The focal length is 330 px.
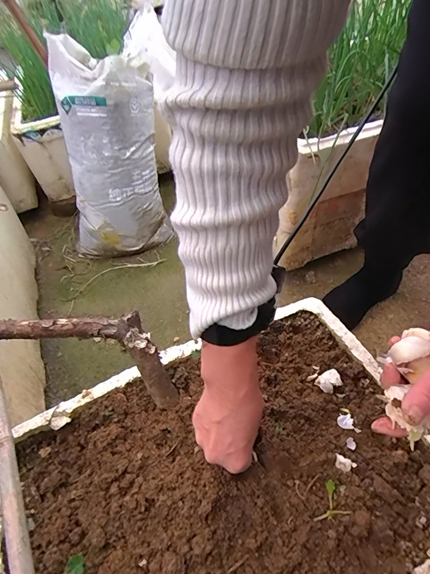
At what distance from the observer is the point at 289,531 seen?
34.1 centimetres

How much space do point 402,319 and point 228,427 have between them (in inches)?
22.57

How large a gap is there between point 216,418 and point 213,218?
0.200 m

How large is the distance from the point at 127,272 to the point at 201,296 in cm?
66.2

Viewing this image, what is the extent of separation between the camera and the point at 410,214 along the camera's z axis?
0.516m

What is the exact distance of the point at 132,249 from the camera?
0.895 metres

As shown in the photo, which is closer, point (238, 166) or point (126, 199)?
point (238, 166)

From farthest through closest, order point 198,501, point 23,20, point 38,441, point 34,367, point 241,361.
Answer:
point 23,20 > point 34,367 > point 38,441 > point 198,501 > point 241,361

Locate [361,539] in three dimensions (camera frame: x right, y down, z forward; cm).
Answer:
(14.7, 25.3, 33.4)

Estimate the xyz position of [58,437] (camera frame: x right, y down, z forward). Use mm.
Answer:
(-207, 199, 440)

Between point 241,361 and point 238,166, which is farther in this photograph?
point 241,361

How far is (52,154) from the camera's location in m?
0.935

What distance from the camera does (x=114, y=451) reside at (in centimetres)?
39.5

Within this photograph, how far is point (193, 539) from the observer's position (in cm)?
33.7

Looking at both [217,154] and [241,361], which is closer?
[217,154]

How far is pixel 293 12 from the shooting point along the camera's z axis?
0.552 ft

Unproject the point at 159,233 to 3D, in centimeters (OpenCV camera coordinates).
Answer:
(-15.6, -15.1, 93.2)

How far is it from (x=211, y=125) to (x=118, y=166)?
0.617m

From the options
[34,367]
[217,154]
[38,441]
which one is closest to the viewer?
[217,154]

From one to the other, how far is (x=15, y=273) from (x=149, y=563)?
1.845ft

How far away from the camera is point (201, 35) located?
182mm

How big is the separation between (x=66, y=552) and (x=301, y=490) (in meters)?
0.256

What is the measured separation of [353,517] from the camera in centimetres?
33.5
